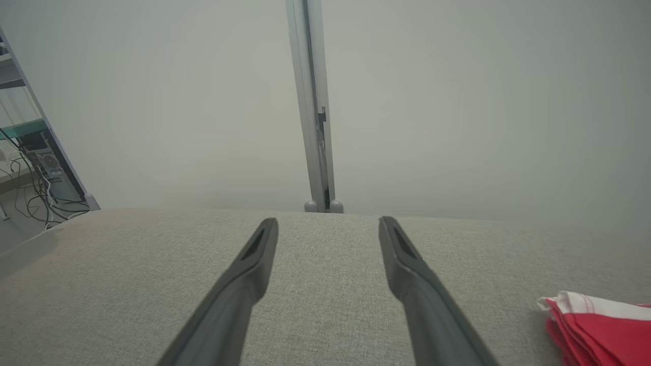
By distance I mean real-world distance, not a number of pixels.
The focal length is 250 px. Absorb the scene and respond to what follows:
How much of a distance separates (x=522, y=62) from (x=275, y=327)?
62.0 cm

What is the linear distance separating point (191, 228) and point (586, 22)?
2.550ft

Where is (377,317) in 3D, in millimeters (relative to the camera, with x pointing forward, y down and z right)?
(234, 107, 50)

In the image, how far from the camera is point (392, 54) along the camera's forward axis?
52.1 cm

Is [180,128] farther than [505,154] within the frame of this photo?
Yes

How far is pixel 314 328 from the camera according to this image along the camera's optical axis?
0.23m

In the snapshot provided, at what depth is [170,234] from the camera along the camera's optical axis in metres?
0.41

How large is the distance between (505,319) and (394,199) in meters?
0.48

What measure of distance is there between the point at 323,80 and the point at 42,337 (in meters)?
0.62

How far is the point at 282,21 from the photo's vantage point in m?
0.54

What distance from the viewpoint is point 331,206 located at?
74.5 cm

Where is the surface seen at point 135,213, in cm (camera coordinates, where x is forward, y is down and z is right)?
(51.2, 2.2, -38.6)

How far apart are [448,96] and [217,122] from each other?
584mm

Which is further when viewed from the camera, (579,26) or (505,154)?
(505,154)

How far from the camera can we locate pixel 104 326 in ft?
0.82

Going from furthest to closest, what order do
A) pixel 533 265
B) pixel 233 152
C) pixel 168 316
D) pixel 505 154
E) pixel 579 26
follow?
pixel 233 152 > pixel 505 154 > pixel 579 26 > pixel 533 265 > pixel 168 316

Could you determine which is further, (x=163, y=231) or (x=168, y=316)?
(x=163, y=231)

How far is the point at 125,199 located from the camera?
972 millimetres

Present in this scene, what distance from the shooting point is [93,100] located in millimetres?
772

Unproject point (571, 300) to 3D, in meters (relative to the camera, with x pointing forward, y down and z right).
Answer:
(0.180, 0.073, 0.187)

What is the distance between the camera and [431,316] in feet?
0.21

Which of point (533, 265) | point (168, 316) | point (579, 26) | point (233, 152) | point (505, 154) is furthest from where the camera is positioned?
point (233, 152)

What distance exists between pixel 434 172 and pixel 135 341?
62.8 centimetres
